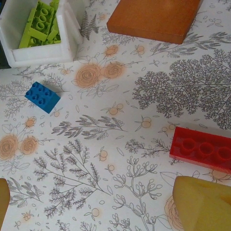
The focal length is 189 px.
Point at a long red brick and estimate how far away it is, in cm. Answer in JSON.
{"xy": [206, 149], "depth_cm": 18.8}
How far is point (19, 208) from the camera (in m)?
0.256
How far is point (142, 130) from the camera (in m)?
0.238
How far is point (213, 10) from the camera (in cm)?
26.5
